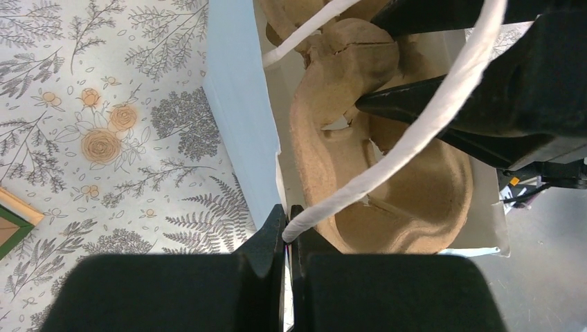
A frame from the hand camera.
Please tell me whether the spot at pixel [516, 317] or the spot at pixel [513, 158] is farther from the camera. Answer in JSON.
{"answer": "spot at pixel [516, 317]"}
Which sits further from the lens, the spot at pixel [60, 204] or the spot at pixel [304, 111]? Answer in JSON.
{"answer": "spot at pixel [60, 204]"}
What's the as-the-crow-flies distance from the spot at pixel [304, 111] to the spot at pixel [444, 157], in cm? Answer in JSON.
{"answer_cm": 8.8}
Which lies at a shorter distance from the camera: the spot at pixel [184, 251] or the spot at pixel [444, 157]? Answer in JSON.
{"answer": "spot at pixel [444, 157]"}
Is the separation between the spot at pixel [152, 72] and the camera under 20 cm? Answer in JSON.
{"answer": false}
